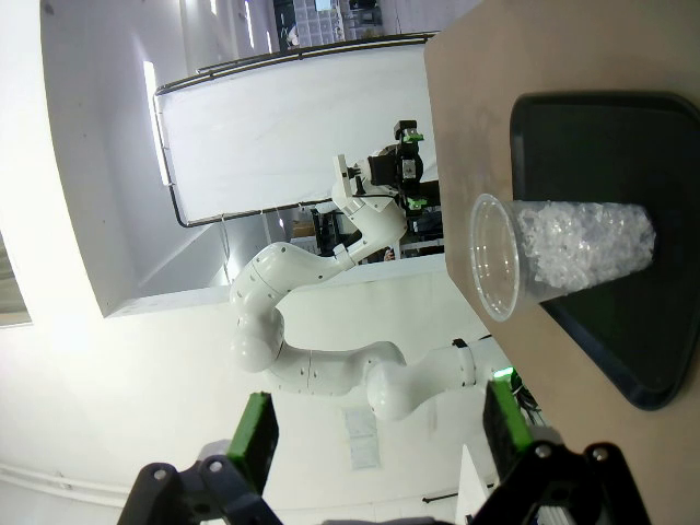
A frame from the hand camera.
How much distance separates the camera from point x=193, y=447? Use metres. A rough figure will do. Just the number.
2.26
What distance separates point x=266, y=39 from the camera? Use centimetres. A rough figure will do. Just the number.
589
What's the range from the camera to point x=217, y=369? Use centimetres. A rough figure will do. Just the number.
206
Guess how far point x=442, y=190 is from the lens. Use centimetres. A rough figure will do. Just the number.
91
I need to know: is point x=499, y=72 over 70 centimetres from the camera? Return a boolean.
false
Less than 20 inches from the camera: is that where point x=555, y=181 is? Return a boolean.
true
